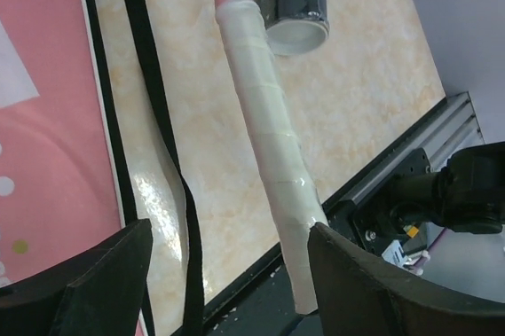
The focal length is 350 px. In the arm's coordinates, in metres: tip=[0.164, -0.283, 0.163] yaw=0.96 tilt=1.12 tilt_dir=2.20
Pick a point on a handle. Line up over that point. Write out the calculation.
Handle: at (269, 151)
Where the gripper would land: (124, 235)
Offset right in the picture: about 0.021 m
Offset up in the picture: about 0.038 m
Picture right, in the arm's axes = (cos(yaw), sin(yaw)) = (cos(0.96), sin(0.96)) = (0.574, 0.819)
Picture up, in the arm's axes = (-sin(yaw), cos(yaw)) = (-0.819, 0.574)
Move = offset right * picture right + offset up * picture up = 0.021 * (0.574, 0.819) + 0.038 * (-0.819, 0.574) = (-0.019, 0.039) m
Goal = tip + move = (0.164, -0.283) + (-0.019, 0.039) = (0.145, -0.244) m
Distance to move = sqrt((-0.019)^2 + 0.039^2) = 0.043 m
Lined up before moving (within 0.02 m)? 0.043 >= 0.02, so no
